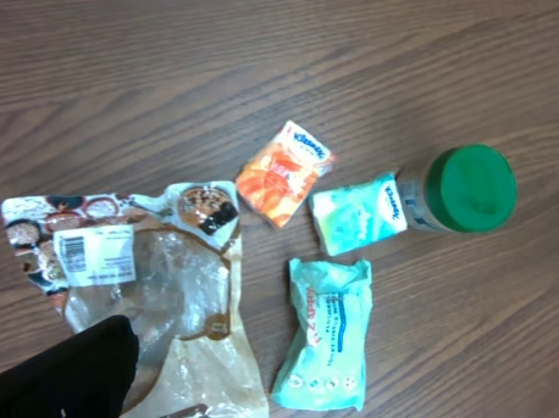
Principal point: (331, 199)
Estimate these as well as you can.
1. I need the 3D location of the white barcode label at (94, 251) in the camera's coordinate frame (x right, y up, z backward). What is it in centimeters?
-15.9, -3.5, -26.5
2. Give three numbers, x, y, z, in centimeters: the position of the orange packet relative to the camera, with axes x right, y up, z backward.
-4.0, 1.8, -30.8
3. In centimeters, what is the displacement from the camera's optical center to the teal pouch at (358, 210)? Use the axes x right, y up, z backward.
2.2, -0.8, -32.1
